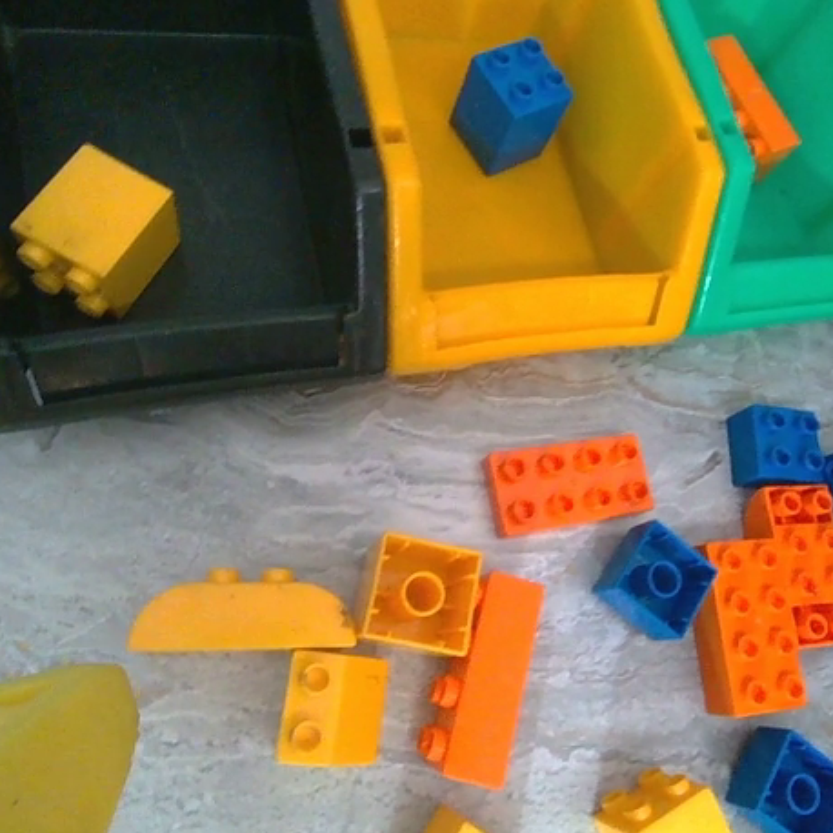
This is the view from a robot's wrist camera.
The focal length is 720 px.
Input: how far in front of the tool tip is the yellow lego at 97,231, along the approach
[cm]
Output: around 16.1 centimeters
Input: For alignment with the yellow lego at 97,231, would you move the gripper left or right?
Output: left
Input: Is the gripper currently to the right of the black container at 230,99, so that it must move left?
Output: yes
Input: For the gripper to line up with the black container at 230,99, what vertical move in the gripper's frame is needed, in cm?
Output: 7.2 centimeters up
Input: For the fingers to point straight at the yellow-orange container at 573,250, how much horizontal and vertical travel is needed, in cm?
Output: 3.7 centimeters right and 1.1 centimeters up
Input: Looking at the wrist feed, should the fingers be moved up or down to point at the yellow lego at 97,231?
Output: up
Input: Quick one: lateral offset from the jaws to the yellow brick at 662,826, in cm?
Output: 5.6 centimeters right
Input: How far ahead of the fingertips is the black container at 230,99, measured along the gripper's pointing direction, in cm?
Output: around 25.0 centimeters
